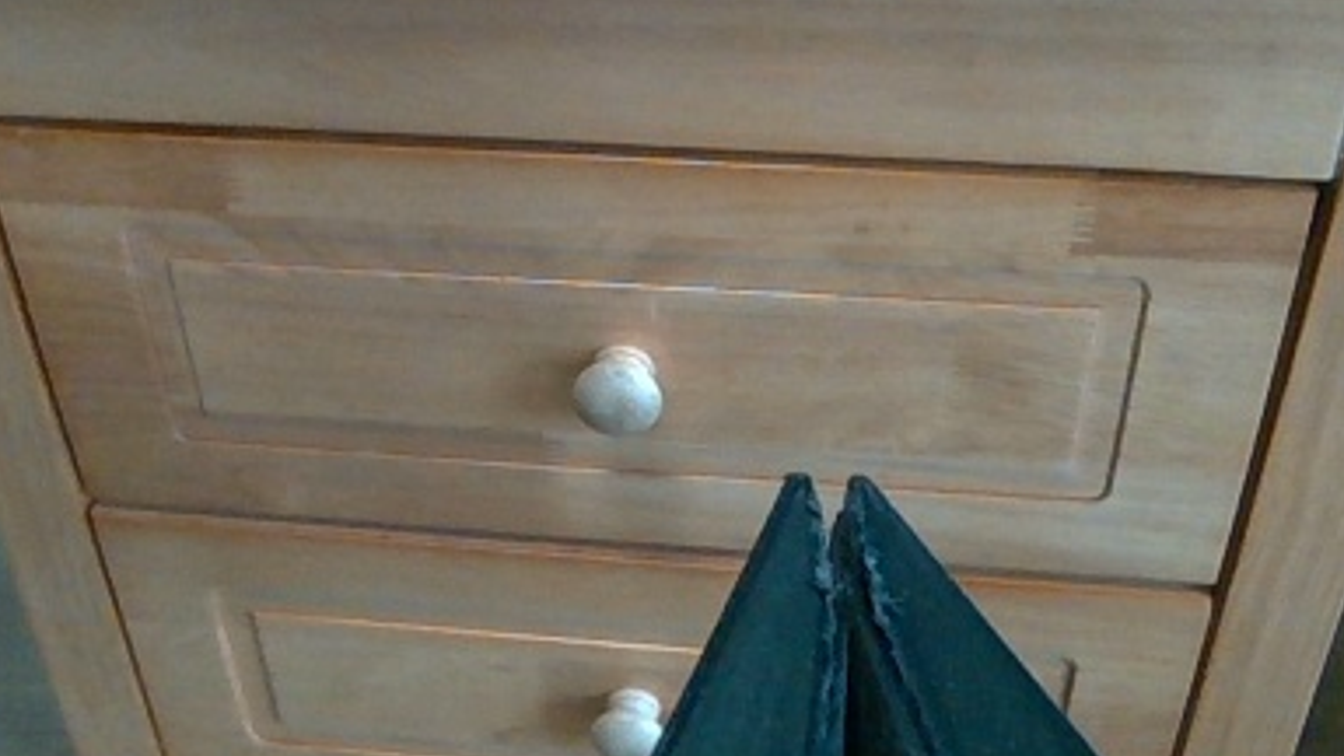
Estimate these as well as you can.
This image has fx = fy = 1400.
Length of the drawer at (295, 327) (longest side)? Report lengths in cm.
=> 36.2 cm
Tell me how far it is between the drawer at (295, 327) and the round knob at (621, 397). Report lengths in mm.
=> 102 mm
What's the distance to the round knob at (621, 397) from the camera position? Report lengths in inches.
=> 15.4 in
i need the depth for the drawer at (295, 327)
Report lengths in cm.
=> 41.4 cm
